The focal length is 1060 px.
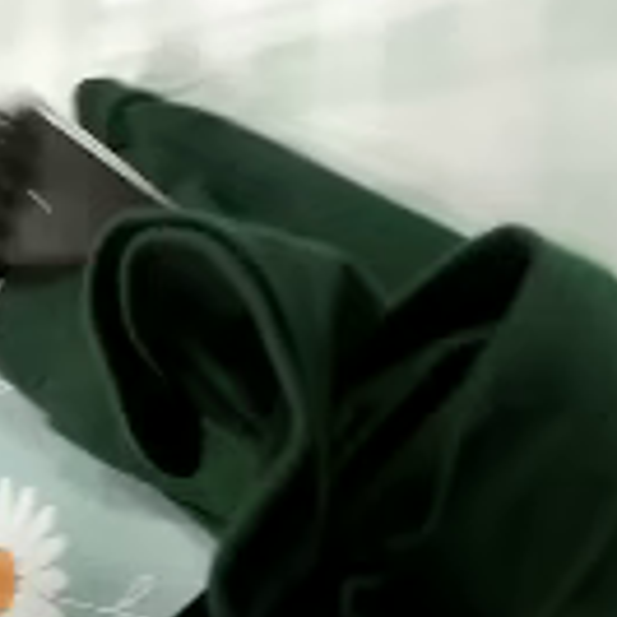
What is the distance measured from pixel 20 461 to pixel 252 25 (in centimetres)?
27.4

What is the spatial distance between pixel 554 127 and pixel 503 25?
0.187ft

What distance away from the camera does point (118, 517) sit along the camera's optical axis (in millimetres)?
545

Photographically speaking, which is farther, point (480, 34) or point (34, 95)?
point (34, 95)

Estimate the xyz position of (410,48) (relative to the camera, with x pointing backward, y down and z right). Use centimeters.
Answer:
(-49.5, -11.7, 4.5)

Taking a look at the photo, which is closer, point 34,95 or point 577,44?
point 577,44

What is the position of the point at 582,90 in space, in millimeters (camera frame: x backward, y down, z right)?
(-438, -86, 108)

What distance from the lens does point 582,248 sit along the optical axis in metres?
0.420

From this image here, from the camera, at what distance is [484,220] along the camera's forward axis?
44.9cm

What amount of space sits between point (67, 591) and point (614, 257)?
332 millimetres

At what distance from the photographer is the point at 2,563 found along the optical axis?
0.594m

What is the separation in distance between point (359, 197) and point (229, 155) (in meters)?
0.081

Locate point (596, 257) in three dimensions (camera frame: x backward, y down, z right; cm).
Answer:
(-41.7, -1.9, 10.9)

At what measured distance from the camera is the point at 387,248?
460 millimetres

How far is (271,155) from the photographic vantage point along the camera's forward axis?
516 millimetres

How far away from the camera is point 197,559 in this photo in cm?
50.8

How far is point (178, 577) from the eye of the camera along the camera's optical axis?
511mm

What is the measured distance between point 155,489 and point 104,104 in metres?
0.214

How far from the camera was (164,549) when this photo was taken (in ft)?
1.710

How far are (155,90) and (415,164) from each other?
18.6 centimetres
